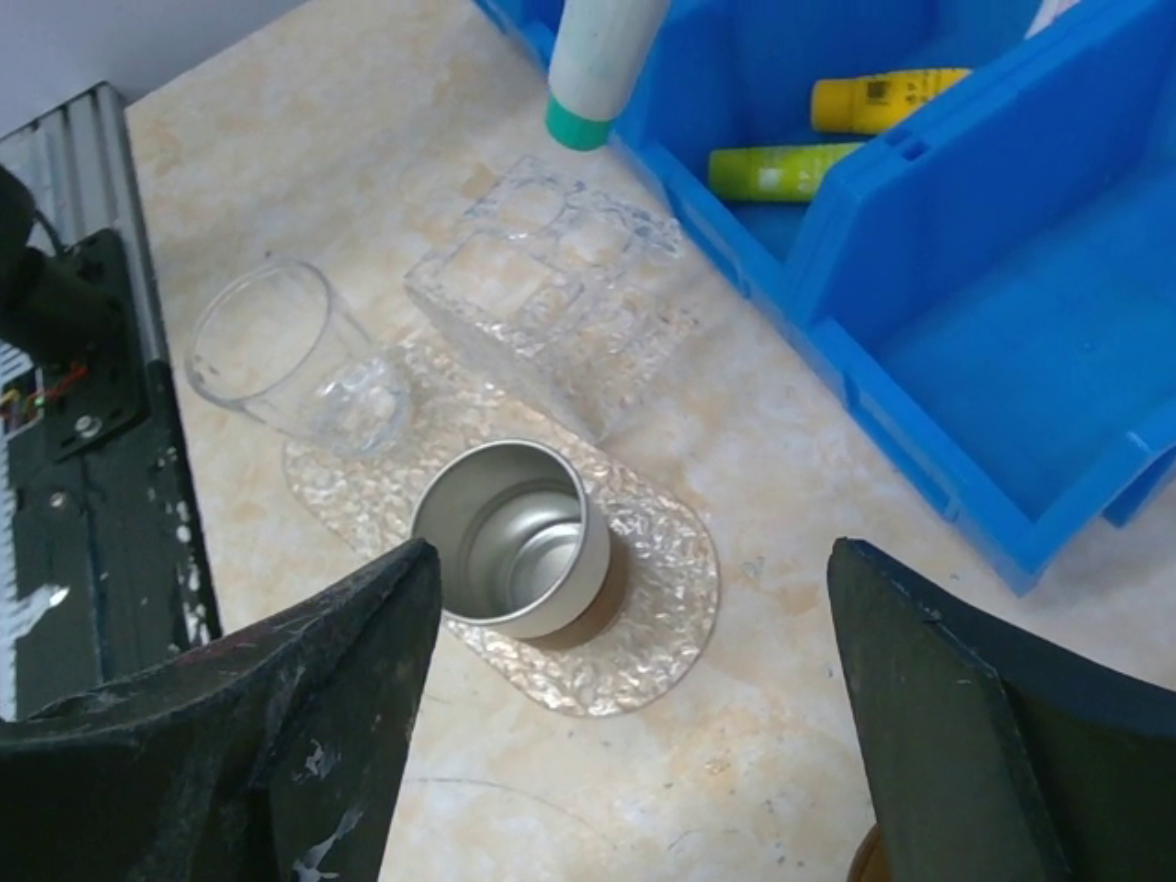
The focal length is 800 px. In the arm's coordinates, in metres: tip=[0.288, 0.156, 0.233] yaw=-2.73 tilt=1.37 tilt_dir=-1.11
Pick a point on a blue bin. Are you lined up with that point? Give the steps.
Blue bin: at (1079, 258)
Spot straight below the gripper: (761, 733)
Error right in the picture: about 0.175 m
Error up in the picture: about 0.217 m
Picture right, in the arm's axes = (cos(yaw), sin(yaw)) = (cos(-2.73), sin(-2.73)) = (-0.916, -0.400)
Picture up, in the arm's axes = (-sin(yaw), cos(yaw)) = (0.400, -0.916)
Move = error right * picture right + error up * picture up = 0.175 * (-0.916, -0.400) + 0.217 * (0.400, -0.916) = (-0.073, -0.269) m
Target = tip + move = (0.288, 0.156) + (-0.073, -0.269) = (0.215, -0.113) m
Distance to move = sqrt((-0.073)^2 + (-0.269)^2) = 0.279 m
Lined up (within 0.02 m)? 0.279 >= 0.02, so no
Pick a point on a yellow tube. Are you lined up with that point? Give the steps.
Yellow tube: at (862, 105)
Spot straight below the gripper: (761, 733)
Error right in the picture: about 0.080 m
Error up in the picture: about 0.322 m
Picture right, in the arm's axes = (cos(yaw), sin(yaw)) = (cos(-2.73), sin(-2.73)) = (-0.916, -0.400)
Picture up, in the arm's axes = (-sin(yaw), cos(yaw)) = (0.400, -0.916)
Move = error right * picture right + error up * picture up = 0.080 * (-0.916, -0.400) + 0.322 * (0.400, -0.916) = (0.056, -0.327) m
Target = tip + move = (0.288, 0.156) + (0.056, -0.327) = (0.344, -0.171) m
Distance to move = sqrt(0.056^2 + (-0.327)^2) = 0.332 m
Lined up (within 0.02 m)? 0.332 >= 0.02, so no
